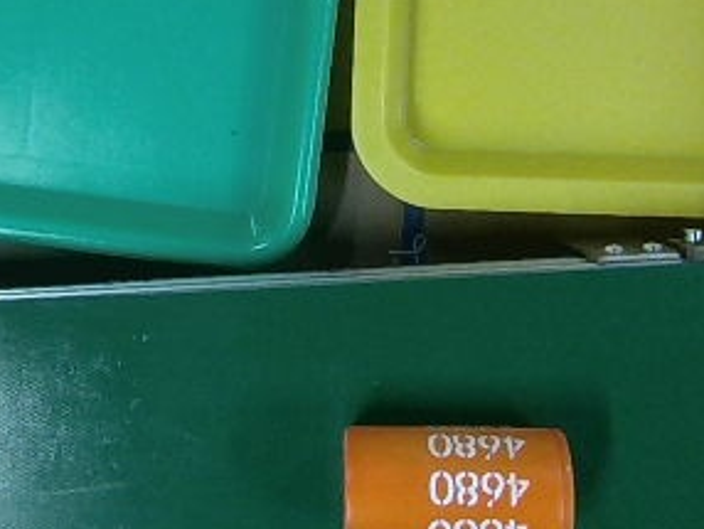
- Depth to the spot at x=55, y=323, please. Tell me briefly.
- Looking through the camera, the spot at x=55, y=323 is about 431 mm away.
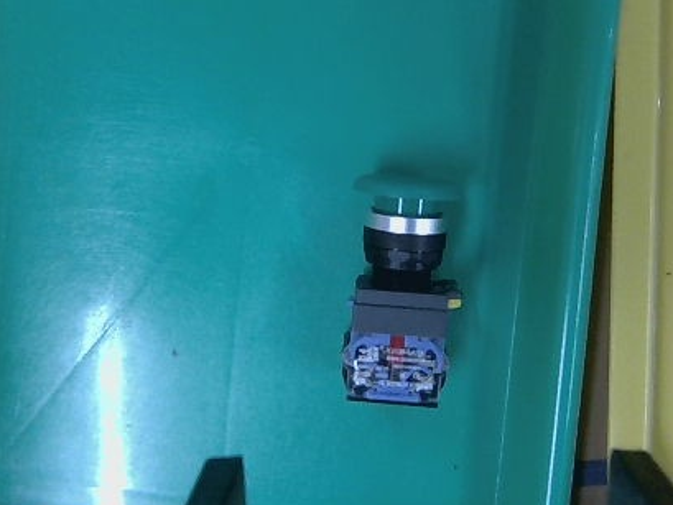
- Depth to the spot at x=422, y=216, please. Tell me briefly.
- Looking through the camera, the spot at x=422, y=216 is about 262 mm away.
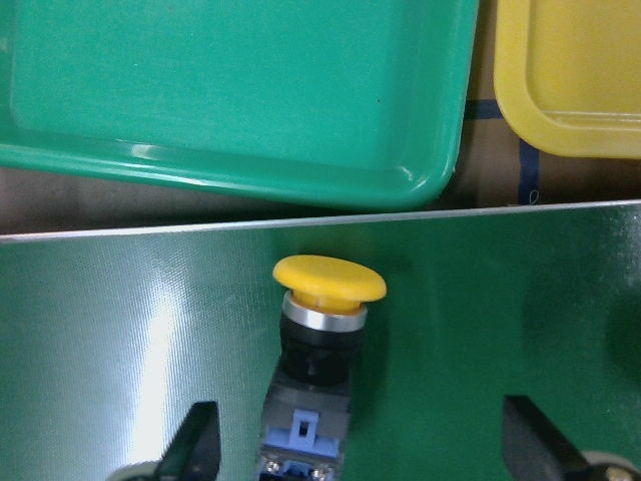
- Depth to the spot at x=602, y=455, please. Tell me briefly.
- Looking through the camera, the spot at x=602, y=455 is about 178 mm away.
